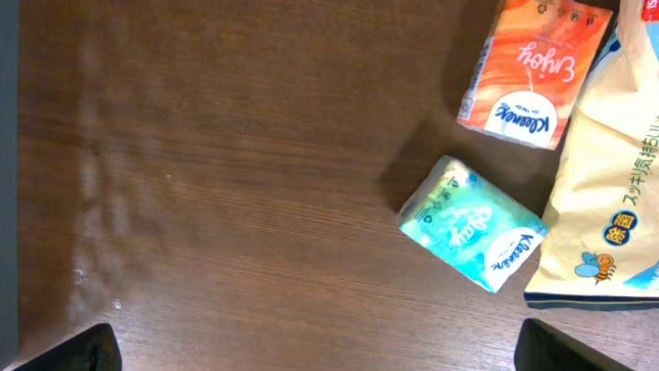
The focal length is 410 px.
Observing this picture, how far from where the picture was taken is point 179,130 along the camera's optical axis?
0.868ft

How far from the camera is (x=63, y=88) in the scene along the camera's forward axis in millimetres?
262

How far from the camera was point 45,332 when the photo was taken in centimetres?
30.2

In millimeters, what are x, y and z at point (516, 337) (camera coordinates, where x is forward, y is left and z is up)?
(282, -131, -107)

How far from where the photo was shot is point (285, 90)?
0.840 feet

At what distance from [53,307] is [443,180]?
0.977 feet

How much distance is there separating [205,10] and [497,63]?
173 mm

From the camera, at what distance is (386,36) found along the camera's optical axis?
9.71 inches

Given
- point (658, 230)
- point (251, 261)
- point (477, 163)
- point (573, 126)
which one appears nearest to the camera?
point (658, 230)

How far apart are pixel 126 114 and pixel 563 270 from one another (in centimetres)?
28.5

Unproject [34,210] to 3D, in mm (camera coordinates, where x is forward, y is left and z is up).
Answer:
(281, 210, -18)

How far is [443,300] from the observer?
11.00 inches

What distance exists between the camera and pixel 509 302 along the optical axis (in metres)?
0.277

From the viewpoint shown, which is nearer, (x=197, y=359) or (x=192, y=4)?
(x=192, y=4)

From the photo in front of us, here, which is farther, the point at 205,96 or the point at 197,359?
the point at 197,359

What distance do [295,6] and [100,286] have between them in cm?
23.9

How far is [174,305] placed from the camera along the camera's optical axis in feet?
0.955

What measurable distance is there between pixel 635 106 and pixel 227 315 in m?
0.281

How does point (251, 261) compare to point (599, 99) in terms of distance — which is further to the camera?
point (251, 261)

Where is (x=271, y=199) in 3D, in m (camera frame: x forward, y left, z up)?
(0.271, 0.039, -0.009)

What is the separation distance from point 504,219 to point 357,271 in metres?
0.101

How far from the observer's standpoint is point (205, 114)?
0.858 ft

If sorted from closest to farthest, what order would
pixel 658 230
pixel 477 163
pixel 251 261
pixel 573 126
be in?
pixel 658 230
pixel 573 126
pixel 477 163
pixel 251 261
